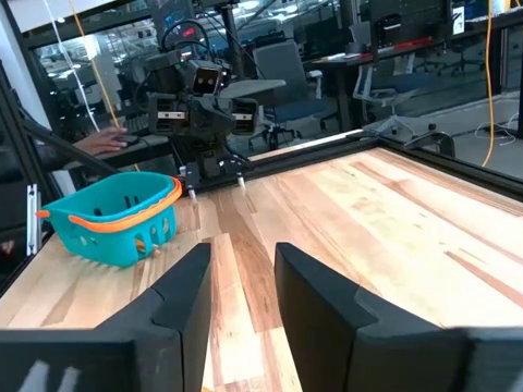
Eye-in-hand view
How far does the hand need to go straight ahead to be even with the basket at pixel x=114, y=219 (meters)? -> Approx. 0.328 m
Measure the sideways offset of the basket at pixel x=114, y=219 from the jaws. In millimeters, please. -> 140 mm to the left
